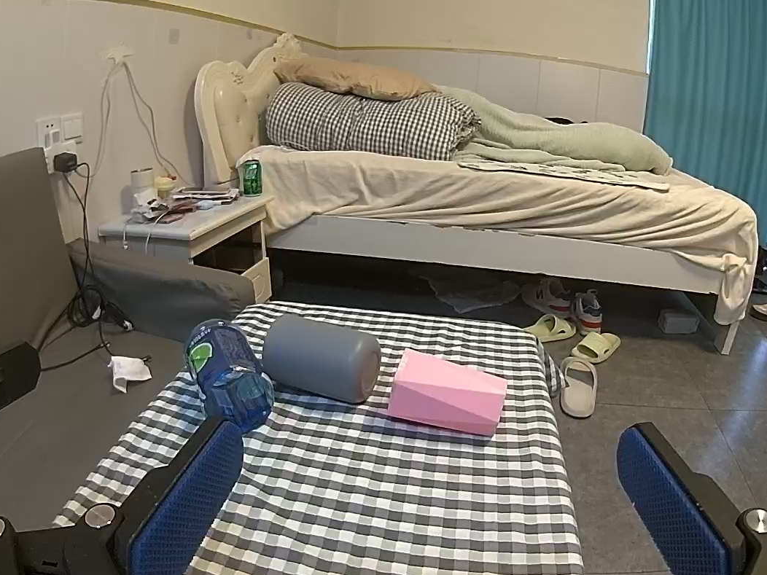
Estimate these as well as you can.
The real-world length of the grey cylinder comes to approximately 114 mm.
